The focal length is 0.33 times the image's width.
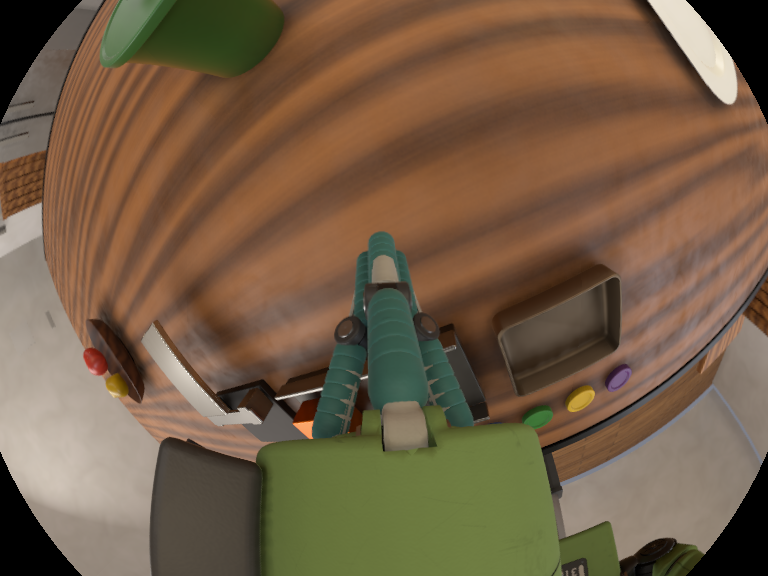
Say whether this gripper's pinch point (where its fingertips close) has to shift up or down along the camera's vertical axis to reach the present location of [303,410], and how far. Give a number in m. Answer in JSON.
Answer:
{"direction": "down", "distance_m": 0.145}

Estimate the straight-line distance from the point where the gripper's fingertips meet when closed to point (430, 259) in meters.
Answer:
0.07

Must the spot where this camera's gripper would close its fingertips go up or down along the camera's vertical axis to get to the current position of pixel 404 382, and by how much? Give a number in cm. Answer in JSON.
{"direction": "down", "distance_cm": 3.2}

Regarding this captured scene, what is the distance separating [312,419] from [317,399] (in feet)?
0.10

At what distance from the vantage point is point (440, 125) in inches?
5.66

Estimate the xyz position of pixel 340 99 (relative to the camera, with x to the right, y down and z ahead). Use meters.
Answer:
(-0.031, -0.135, 0.143)

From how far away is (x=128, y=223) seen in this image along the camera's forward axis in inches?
8.53

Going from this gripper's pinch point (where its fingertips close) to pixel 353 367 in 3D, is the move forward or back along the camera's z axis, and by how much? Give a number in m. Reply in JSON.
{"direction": "back", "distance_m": 0.036}

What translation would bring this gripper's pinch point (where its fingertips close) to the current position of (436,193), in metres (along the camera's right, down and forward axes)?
(0.038, -0.054, 0.035)

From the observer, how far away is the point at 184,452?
0.03 m

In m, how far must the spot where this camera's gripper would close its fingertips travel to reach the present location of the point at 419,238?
0.06

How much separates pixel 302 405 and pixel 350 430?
6.6 centimetres

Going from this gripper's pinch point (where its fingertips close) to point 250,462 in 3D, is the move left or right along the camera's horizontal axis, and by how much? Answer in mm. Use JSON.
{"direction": "left", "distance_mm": 25}

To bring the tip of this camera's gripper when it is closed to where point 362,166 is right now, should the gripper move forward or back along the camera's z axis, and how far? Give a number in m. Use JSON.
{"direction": "forward", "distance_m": 0.033}

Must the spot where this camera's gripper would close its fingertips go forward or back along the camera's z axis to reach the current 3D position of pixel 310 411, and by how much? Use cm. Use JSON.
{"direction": "forward", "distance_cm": 10.4}

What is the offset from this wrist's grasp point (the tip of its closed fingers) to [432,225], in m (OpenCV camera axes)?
(0.036, -0.033, 0.045)

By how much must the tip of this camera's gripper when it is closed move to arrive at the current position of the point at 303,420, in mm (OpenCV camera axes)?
(-82, 149, 95)

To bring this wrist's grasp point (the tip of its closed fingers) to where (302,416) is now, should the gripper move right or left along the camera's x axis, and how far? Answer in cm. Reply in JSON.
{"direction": "left", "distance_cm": 8.5}

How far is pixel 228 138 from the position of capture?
0.16m

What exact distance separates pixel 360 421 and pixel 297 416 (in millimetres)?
69
